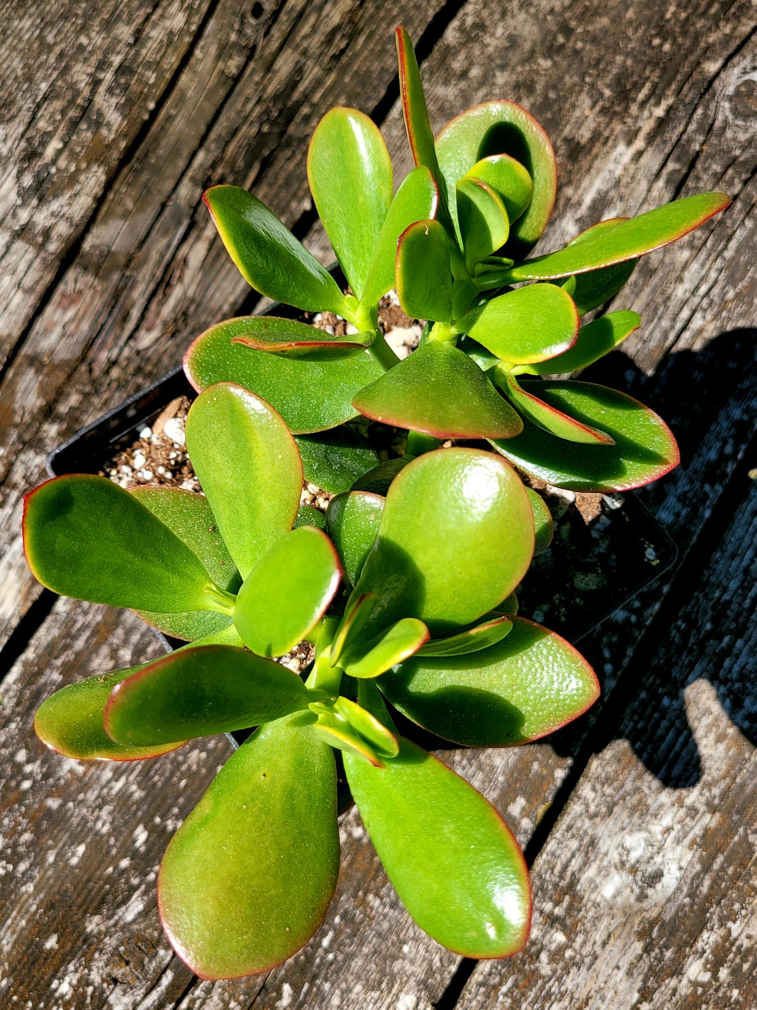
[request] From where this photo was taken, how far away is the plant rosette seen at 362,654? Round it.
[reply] about 16cm
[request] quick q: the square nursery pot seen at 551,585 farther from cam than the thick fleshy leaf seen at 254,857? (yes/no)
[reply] yes
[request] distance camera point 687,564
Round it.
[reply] about 26cm
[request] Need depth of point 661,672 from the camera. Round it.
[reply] about 26cm
